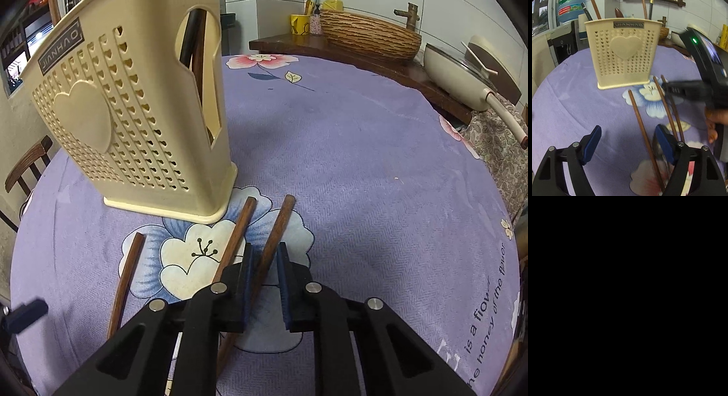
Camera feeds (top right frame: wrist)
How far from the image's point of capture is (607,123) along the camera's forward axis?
153 mm

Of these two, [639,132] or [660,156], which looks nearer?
[660,156]

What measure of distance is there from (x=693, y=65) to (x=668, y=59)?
138 mm

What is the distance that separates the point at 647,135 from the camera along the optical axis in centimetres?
14.1

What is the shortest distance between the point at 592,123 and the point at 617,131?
47 mm

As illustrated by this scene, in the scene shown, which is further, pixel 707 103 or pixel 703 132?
pixel 703 132

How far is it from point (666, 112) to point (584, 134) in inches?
6.29

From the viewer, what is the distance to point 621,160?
0.365 feet

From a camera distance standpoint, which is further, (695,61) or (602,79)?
(602,79)

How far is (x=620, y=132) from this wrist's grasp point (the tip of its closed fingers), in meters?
0.026

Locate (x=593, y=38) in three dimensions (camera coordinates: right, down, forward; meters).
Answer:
(-0.060, -0.102, 0.124)

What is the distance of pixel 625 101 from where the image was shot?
7.51 inches

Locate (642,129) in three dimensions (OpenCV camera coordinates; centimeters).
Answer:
(2.1, 5.2, 14.8)

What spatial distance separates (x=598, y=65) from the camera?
0.168m

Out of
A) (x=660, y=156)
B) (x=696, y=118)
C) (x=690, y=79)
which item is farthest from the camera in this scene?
(x=690, y=79)

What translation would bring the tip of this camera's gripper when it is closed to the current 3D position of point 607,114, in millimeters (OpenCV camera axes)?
(-39, -9, 37)

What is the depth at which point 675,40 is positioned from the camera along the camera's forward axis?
2.023 feet

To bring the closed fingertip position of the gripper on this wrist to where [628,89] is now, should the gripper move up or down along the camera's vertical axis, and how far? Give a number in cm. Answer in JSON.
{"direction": "up", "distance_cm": 5.8}

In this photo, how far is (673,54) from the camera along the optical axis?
0.410m

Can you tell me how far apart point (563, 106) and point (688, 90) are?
0.776 feet

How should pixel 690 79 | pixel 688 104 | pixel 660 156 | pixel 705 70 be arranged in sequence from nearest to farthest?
pixel 705 70 → pixel 660 156 → pixel 688 104 → pixel 690 79

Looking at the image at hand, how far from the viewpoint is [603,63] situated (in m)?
0.168

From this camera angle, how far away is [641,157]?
11.5 centimetres

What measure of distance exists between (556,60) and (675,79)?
3.485ft

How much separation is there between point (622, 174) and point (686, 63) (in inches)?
17.73

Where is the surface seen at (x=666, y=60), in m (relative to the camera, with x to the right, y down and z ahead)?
(0.154, -0.156, 0.343)

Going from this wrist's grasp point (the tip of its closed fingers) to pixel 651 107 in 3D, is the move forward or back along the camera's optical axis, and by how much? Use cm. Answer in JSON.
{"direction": "forward", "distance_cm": 5.3}
